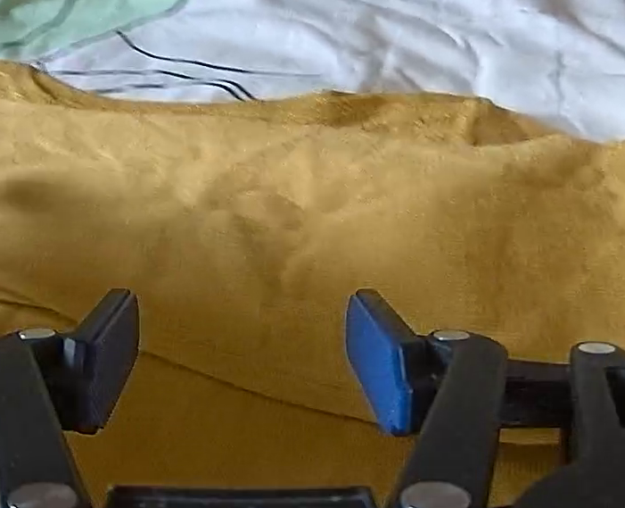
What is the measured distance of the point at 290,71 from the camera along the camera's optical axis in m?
0.32

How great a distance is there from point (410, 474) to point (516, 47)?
300 millimetres

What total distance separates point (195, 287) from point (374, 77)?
0.15 meters

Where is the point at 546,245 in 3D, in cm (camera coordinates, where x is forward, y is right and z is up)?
(21.3, 7.8, 0.1)

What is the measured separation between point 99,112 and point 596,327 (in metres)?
0.23

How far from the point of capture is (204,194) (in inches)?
9.63

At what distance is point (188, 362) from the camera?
0.655ft

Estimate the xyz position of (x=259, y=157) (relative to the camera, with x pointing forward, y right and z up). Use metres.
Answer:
(0.249, -0.020, 0.036)

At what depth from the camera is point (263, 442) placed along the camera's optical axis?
0.598 ft

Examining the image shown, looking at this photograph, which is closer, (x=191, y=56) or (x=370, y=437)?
(x=370, y=437)

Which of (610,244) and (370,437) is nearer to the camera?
(370,437)

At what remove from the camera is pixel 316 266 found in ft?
0.72

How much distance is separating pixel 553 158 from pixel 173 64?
20.2 cm

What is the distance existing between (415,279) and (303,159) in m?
0.07

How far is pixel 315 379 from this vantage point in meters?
0.19

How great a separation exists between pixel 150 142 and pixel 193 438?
13.2 centimetres

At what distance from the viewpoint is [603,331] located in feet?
0.62

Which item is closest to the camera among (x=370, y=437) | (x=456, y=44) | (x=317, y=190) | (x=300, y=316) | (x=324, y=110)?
(x=370, y=437)

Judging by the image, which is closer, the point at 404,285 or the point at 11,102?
the point at 404,285

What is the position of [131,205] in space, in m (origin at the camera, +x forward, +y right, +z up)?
(0.245, -0.068, 0.017)

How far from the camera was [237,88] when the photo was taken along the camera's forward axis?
0.31m

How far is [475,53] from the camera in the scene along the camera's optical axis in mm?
322

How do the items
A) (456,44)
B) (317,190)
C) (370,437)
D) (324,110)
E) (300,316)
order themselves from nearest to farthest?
(370,437), (300,316), (317,190), (324,110), (456,44)
